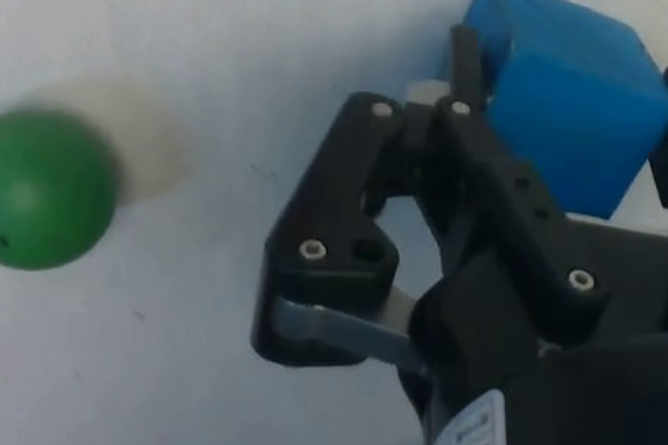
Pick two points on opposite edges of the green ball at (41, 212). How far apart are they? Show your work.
Physical size ≈ 4.3 cm
Edge pixels: (41, 110), (41, 268)
Size in pixels = 268 - 110 = 158 px
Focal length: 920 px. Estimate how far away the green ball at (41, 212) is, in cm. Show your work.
Distance = focal length × physical size / size in pixels = 920 × 4.3 / 158 = 25.0 cm
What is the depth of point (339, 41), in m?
0.267
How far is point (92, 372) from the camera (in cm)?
32.9
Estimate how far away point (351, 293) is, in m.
0.147
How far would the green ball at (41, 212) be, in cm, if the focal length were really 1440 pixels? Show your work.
Distance = focal length × physical size / size in pixels = 1440 × 4.3 / 158 = 39.2 cm
